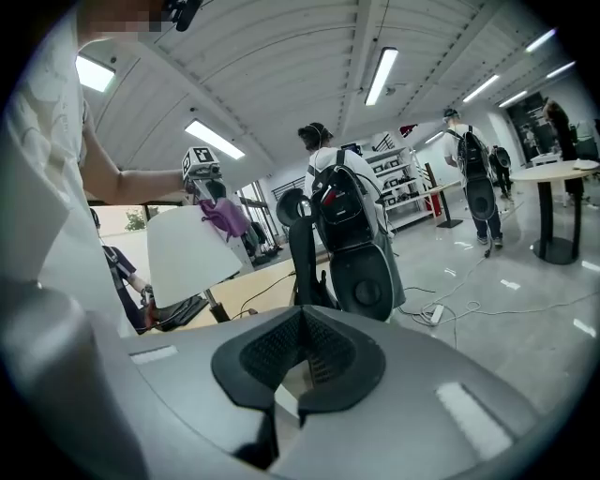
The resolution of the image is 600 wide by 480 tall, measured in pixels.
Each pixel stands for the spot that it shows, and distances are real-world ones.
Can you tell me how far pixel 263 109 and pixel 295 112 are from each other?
0.634 meters

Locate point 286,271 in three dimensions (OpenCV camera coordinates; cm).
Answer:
(-9.4, 21.4, 85.6)

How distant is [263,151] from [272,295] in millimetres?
3096

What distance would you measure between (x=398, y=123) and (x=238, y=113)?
4.000m

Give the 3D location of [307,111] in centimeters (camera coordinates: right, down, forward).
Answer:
(11.7, -231.9, 210.3)

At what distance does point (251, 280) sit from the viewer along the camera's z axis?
0.929 m

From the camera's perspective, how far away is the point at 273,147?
2.946m

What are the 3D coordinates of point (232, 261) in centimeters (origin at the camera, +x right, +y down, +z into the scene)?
(-14.4, 5.1, 27.9)

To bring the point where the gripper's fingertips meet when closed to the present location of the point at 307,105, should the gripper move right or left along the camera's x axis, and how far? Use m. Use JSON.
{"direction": "right", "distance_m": 0.118}

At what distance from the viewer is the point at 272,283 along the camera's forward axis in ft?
2.398

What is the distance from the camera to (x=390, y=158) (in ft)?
8.994

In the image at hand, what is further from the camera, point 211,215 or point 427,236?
point 427,236

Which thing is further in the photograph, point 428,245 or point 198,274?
point 428,245

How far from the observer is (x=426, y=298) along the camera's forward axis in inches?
37.39

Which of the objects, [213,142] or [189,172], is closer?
[189,172]

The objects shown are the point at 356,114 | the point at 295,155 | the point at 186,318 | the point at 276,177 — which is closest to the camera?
the point at 186,318

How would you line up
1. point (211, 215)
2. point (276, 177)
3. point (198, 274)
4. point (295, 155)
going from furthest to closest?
point (276, 177), point (295, 155), point (211, 215), point (198, 274)

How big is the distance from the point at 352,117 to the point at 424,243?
10.073ft

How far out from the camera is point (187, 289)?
0.187 meters

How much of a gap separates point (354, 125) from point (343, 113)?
2.805ft

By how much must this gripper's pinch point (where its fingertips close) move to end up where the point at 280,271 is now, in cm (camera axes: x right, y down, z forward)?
(-12.9, 17.4, 80.2)

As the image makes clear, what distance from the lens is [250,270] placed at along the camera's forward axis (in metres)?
3.413

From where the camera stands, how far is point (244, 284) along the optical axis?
89.8 cm

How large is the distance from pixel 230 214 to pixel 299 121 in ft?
9.926

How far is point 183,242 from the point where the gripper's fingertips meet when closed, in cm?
23.4

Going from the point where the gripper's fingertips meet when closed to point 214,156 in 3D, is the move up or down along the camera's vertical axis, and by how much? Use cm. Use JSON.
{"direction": "up", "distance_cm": 28.6}

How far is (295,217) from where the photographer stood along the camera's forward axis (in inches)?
24.87
